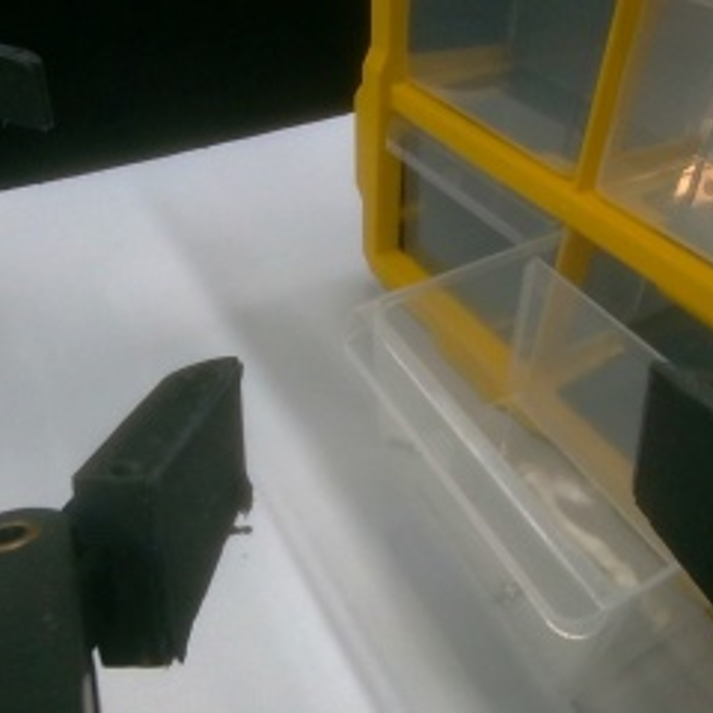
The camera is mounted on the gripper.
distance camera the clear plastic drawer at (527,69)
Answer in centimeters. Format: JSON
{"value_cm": 23.8}
